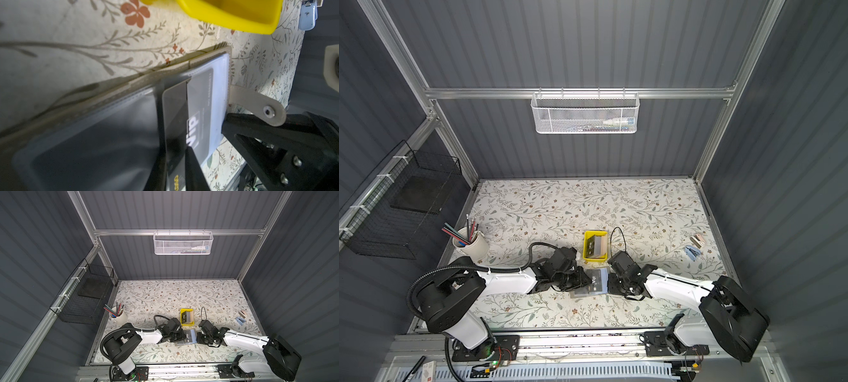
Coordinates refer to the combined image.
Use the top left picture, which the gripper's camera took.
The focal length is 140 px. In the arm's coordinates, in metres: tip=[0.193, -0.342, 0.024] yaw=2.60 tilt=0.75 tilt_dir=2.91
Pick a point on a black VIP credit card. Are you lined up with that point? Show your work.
Black VIP credit card: pixel (176, 111)
Going straight down, the gripper lands at: (174, 155)
Gap right in the image ≈ 0.003 m
Gap up in the image ≈ 0.031 m
Image right, in the arm's axes = (cos(yaw), sin(yaw)) = (cos(2.60), sin(2.60)) = (-0.857, 0.516)
Image up, in the arm's axes = (-sin(yaw), cos(yaw)) = (-0.516, -0.857)
Move = gap right × image right + gap up × image up = 0.003 × (-0.857, 0.516) + 0.031 × (-0.516, -0.857) = (-0.019, -0.025) m
Target = tip + move = (0.193, -0.342) + (-0.019, -0.025) = (0.174, -0.367) m
Length of the move = √((-0.019)² + (-0.025)²) = 0.031 m
Lined up (within 0.02 m)? 0.031 ≥ 0.02, so no
